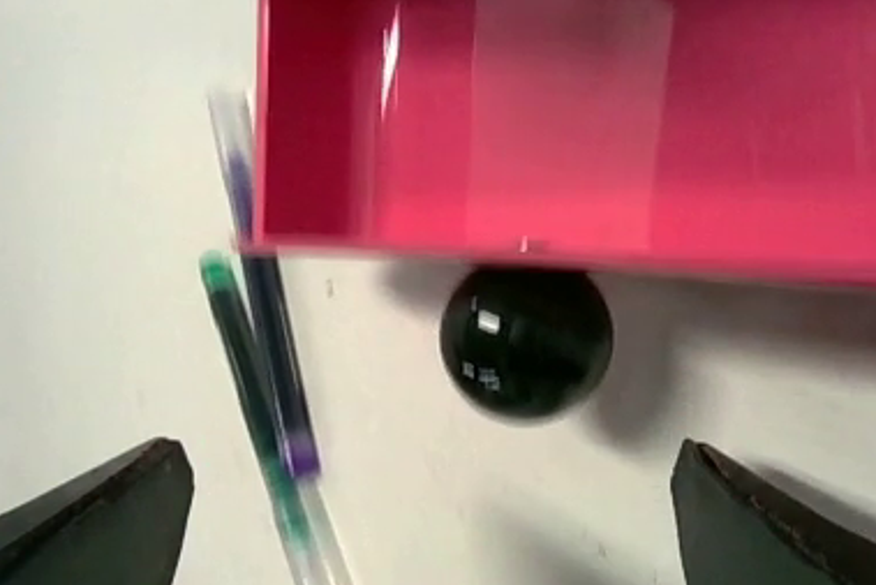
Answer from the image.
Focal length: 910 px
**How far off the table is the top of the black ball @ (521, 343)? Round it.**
about 0.04 m

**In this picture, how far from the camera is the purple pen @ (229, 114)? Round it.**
about 0.33 m

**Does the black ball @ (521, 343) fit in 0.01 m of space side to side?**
no

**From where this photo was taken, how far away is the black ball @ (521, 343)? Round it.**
about 0.15 m

